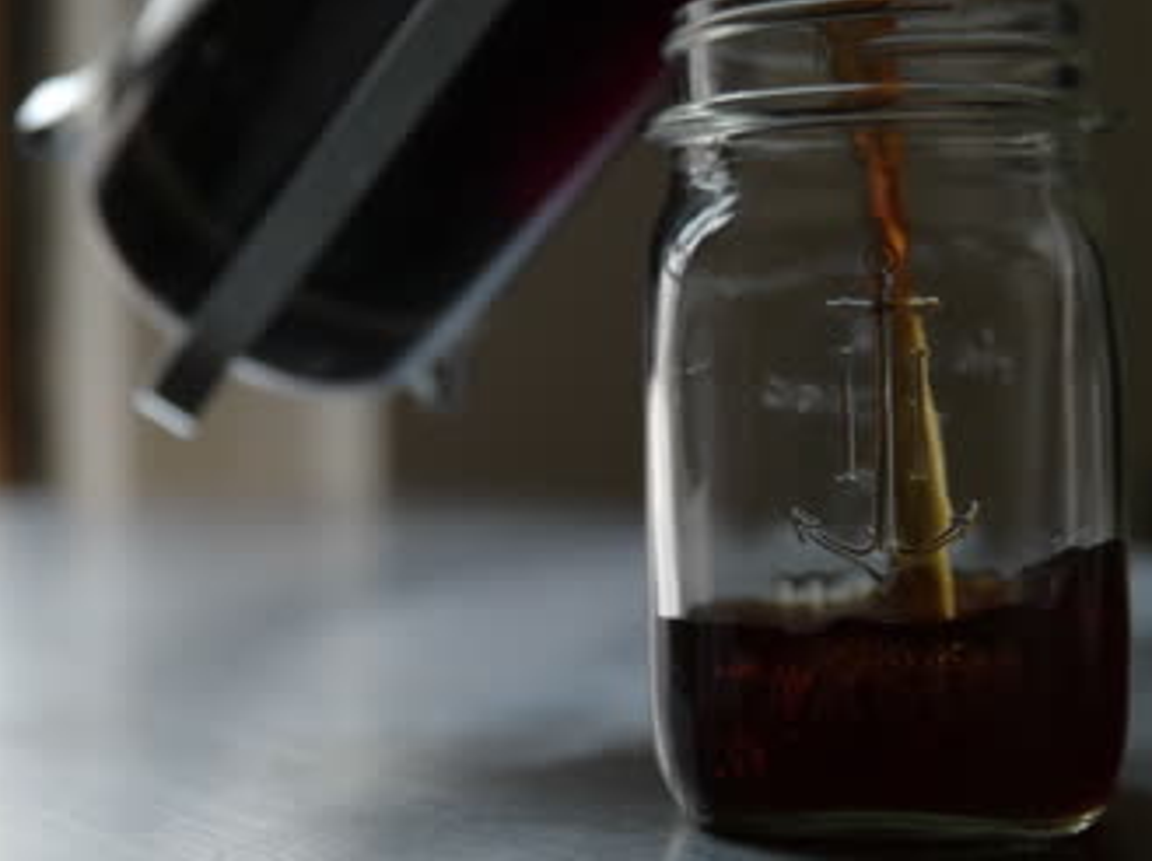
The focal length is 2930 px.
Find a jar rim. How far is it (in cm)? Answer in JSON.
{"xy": [915, 43], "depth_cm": 45.5}
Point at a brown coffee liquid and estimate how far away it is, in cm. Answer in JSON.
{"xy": [905, 705], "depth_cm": 44.2}
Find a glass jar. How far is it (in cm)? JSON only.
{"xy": [880, 418], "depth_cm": 46.6}
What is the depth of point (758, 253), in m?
0.482
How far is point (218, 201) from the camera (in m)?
0.592
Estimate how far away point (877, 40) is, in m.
0.457
